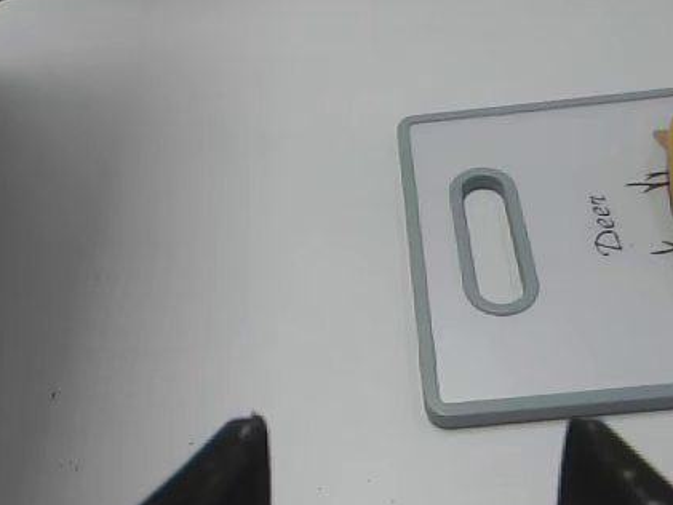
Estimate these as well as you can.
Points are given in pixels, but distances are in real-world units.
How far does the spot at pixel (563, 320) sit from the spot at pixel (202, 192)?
24.0 cm.

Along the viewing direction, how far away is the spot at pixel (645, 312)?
39.5 cm.

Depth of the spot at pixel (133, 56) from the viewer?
61.5 cm.

